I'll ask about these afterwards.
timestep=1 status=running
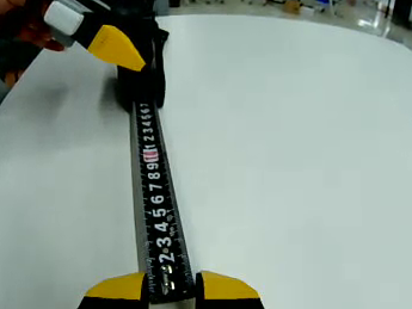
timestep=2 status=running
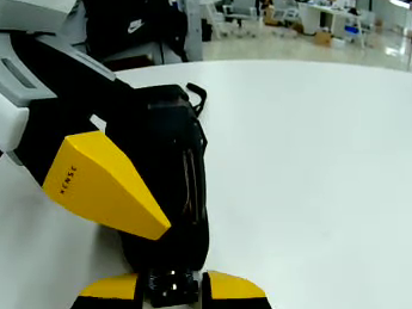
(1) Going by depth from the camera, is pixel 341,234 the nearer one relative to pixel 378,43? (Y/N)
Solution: Y
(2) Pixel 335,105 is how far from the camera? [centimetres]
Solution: Depth: 33.1cm.
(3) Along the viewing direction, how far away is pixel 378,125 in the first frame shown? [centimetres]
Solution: 25.2cm.
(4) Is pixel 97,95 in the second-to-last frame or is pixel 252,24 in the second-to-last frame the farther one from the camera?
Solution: Pixel 252,24 in the second-to-last frame is deeper.
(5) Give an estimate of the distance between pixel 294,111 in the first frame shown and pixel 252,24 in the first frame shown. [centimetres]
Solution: 37.1cm
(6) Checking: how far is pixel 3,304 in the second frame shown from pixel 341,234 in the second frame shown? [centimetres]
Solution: The distance is about 24.2cm.
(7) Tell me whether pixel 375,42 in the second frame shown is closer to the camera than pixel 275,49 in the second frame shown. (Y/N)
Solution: N
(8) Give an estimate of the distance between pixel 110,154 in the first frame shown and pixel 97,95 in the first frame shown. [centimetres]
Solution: ~10.5cm
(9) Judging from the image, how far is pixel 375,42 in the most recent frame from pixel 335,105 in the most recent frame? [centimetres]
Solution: About 502.2cm apart.
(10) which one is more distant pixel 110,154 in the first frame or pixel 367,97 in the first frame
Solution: That would be pixel 367,97 in the first frame.
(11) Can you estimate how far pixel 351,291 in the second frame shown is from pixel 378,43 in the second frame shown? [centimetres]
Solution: About 530.0cm, straight-line.
